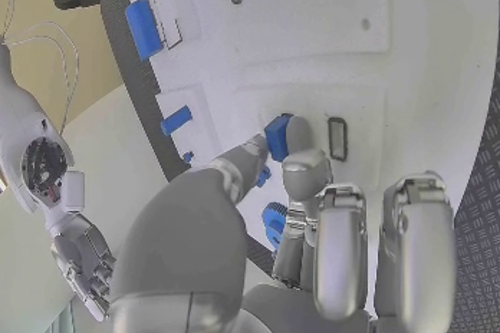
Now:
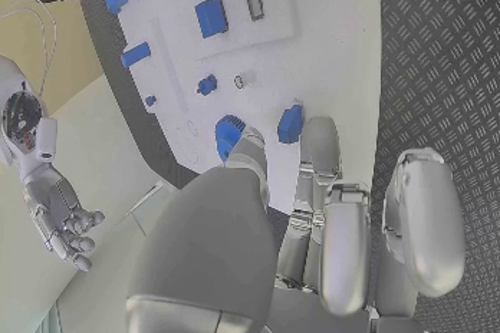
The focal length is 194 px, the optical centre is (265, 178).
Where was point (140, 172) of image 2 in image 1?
[158, 183]
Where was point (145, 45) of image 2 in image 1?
[186, 109]
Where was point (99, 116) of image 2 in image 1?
[120, 127]
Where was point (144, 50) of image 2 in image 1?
[184, 116]
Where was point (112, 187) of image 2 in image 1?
[131, 196]
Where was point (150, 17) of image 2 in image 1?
[192, 81]
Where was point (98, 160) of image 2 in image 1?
[118, 169]
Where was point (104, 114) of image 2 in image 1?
[125, 124]
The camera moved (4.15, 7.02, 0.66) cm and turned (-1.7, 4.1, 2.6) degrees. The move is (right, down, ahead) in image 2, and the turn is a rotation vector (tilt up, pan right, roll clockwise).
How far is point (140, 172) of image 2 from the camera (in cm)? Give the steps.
In image 1: (158, 183)
Lens distortion: too large to triangulate
Estimated depth ≈ 144.5 cm
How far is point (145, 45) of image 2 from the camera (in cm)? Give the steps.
In image 1: (186, 109)
Lens distortion: too large to triangulate
Estimated depth ≈ 19.5 cm
